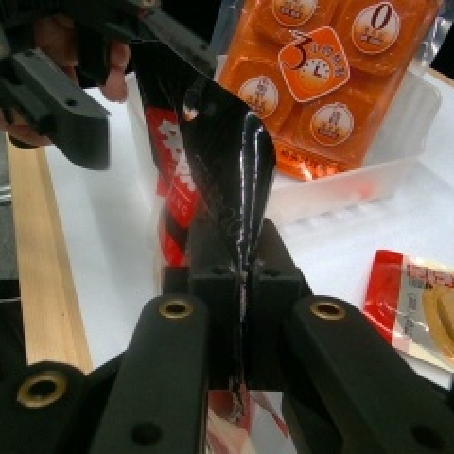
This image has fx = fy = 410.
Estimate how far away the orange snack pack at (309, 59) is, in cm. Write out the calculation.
True size ≈ 14.5 cm
Endpoints: (238, 23), (390, 100)
Size in pixels = √((390 - 238)² + (100 - 23)²) = 170 px
Distance from the camera = focal length · true size / size in pixels = 410 · 14.5 / 170 = 35.0 cm
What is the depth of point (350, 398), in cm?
5.3
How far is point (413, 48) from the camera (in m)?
0.33
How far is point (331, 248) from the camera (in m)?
0.33
